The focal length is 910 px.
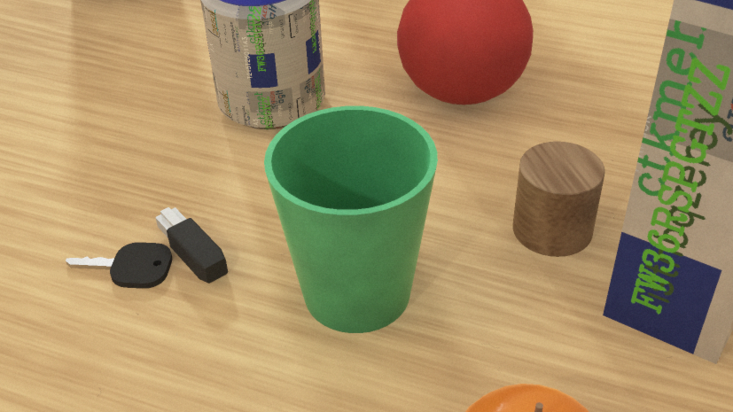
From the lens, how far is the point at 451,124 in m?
0.53

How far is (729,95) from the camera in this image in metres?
0.32

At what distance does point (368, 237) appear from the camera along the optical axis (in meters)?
0.36

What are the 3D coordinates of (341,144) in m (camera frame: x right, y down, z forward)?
(-0.011, -0.028, 0.411)

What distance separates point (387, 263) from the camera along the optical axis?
1.247ft

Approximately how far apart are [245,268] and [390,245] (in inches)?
4.05

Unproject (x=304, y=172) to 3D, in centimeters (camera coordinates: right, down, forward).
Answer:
(-2.8, -1.5, 40.9)

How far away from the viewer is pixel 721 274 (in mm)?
365

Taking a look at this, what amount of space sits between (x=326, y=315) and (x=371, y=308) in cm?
2.3

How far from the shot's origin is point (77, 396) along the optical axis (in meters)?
0.39

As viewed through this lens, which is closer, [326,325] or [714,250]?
[714,250]

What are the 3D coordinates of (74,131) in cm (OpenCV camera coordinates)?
(-17.2, -4.4, 53.4)

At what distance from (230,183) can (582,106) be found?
0.21 m

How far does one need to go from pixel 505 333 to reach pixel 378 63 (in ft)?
0.76

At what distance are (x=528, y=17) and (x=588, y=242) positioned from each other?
0.465ft

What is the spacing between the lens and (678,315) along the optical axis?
0.39 m

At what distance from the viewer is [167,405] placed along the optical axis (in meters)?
0.39

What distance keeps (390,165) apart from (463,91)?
0.12 m

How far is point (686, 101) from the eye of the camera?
329 millimetres
